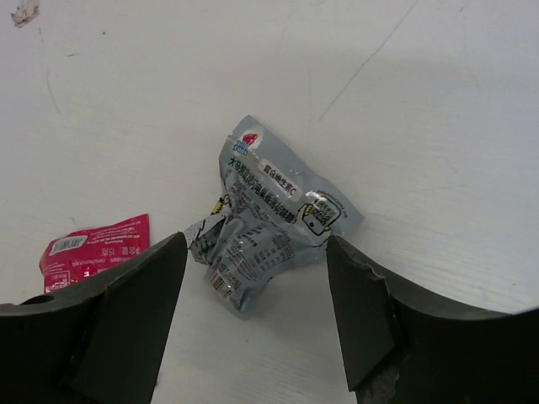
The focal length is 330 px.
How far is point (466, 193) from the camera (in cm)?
17.1
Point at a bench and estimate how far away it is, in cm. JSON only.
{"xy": [421, 126], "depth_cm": 18.2}
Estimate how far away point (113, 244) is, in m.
0.204
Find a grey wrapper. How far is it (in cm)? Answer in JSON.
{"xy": [269, 211], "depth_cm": 18.3}
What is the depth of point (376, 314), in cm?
8.5
